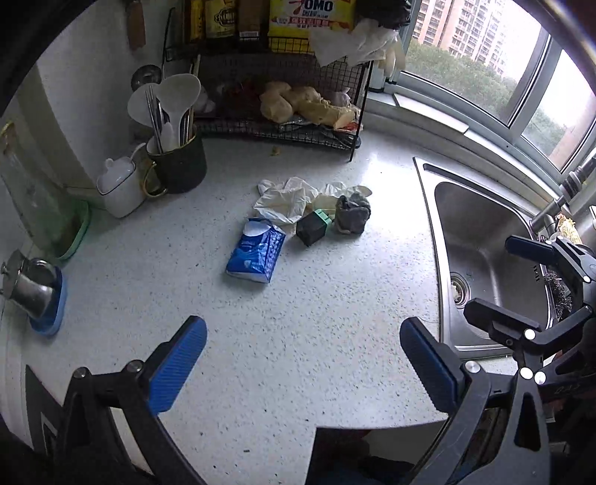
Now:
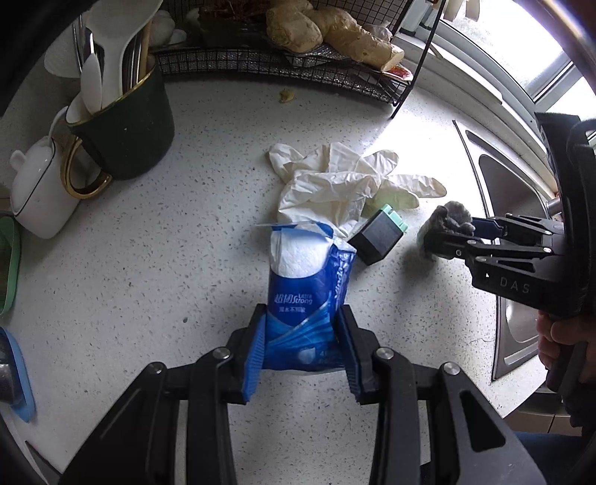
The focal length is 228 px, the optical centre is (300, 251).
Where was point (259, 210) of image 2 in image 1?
[248, 214]
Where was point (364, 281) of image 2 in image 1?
[304, 255]
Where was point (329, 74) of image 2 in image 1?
[302, 134]
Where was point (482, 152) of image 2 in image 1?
[443, 180]
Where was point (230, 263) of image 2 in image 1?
[228, 238]
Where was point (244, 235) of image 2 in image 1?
[238, 225]
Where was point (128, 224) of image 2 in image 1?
[174, 215]
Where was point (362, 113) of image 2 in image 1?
[326, 159]
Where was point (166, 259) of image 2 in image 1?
[193, 234]
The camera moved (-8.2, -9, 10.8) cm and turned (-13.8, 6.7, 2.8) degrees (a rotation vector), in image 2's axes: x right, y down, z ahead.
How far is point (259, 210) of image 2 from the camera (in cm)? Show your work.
Match in image 1: (248, 214)
Lens distortion: small
Without the rotation = (248, 214) rotated by (13.8, -6.7, -2.8) degrees = (211, 155)
Parallax in y = 155 - 210 = -55 px
Pixels from centre = 155 - 251 = -96 px
Depth = (focal length * move down - pixels from centre * move ahead) / parallax = (228 * (-9) - (-96) * 10.8) / (-55) = (-2052 - (-1036.8)) / (-55) = -1015.2 / (-55) = 18.5 cm
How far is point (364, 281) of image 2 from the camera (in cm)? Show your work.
Match in image 1: (304, 255)
Lens distortion: small
Without the rotation = (304, 255) rotated by (13.8, -6.7, -2.8) degrees = (276, 200)
Parallax in x = 276 - 364 = -88 px
Pixels from centre = 276 - 300 = -24 px
Depth = (focal length * move right - pixels from centre * move ahead) / parallax = (228 * (-8.2) - (-24) * 10.8) / (-88) = (-1869.6 - (-259.2)) / (-88) = -1610.4 / (-88) = 18.3 cm
